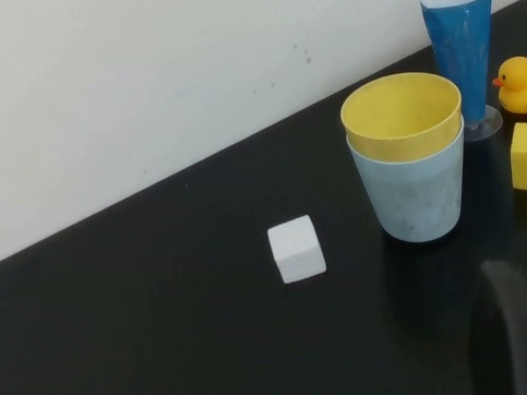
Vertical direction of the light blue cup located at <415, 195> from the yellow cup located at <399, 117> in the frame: down
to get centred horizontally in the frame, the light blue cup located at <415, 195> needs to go left.
